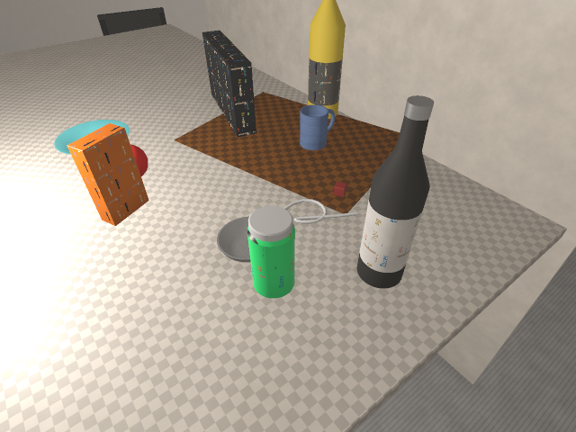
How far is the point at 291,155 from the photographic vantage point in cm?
89.1

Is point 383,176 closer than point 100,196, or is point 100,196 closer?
point 383,176

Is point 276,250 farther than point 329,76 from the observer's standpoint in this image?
No

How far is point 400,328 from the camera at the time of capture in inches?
21.23

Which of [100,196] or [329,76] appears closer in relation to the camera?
[100,196]

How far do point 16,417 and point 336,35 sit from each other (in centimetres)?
93.0

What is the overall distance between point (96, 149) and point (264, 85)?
726mm

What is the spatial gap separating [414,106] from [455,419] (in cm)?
133.0

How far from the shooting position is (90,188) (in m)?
0.664

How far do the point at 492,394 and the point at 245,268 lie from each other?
1277 mm

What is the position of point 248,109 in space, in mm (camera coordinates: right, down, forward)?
(-99, -269, 921)

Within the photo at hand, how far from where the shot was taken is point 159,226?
70.8 centimetres

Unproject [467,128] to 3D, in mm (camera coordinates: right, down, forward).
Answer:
(491, -240, 999)

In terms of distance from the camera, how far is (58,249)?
2.179ft

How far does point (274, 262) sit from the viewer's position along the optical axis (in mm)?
517

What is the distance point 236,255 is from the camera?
0.645 meters

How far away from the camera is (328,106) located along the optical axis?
39.60 inches

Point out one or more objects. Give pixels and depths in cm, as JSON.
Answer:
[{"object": "mug", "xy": [315, 126], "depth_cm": 86.3}, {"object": "jar", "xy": [272, 251], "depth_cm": 50.2}, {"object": "bottle", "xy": [396, 202], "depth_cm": 47.5}]
